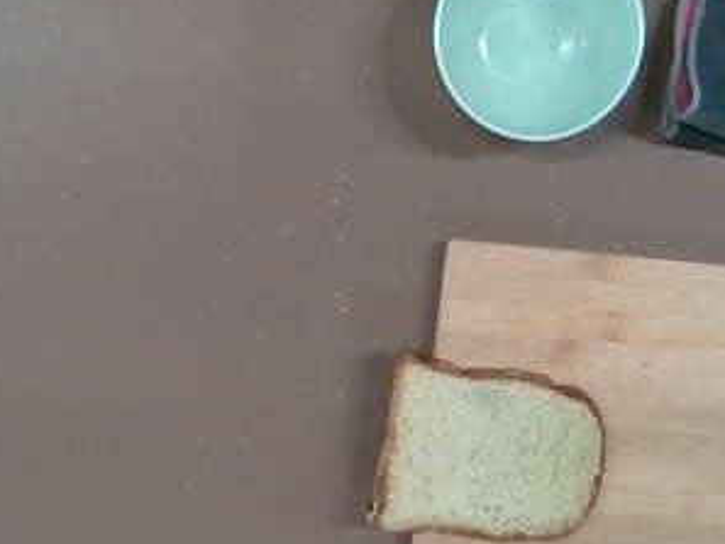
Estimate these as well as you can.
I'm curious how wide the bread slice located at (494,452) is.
13.8 centimeters.

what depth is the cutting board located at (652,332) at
60.1 centimeters.

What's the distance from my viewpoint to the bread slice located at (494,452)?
59.3 centimeters.

